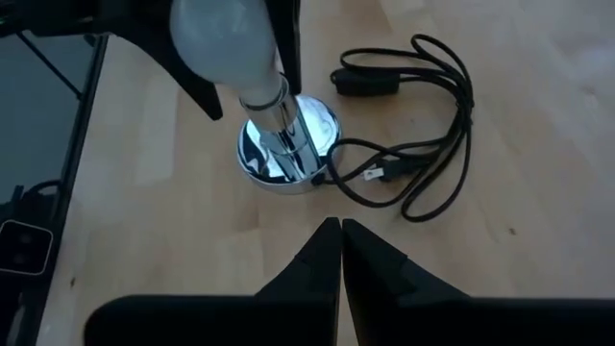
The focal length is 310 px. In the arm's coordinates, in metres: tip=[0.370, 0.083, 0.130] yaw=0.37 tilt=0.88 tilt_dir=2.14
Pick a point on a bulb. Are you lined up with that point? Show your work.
Bulb: pixel (221, 28)
Where the gripper would land, going straight down: (366, 288)
Offset right in the image ≈ -0.056 m
Offset up in the image ≈ 0.110 m
Image right, in the arm's axes = (cos(yaw), sin(yaw)) = (cos(0.37), sin(0.37)) = (0.932, 0.362)
Image up, in the arm's axes = (-sin(yaw), cos(yaw)) = (-0.362, 0.932)
Move = offset right × image right + offset up × image up = -0.056 × (0.932, 0.362) + 0.110 × (-0.362, 0.932) = (-0.092, 0.082) m
New position = tip + move = (0.370, 0.083) + (-0.092, 0.082) = (0.278, 0.165) m
Length of the move = √((-0.092)² + 0.082²) = 0.123 m
Lined up (within 0.02 m)? 0.123 ≥ 0.02, so no
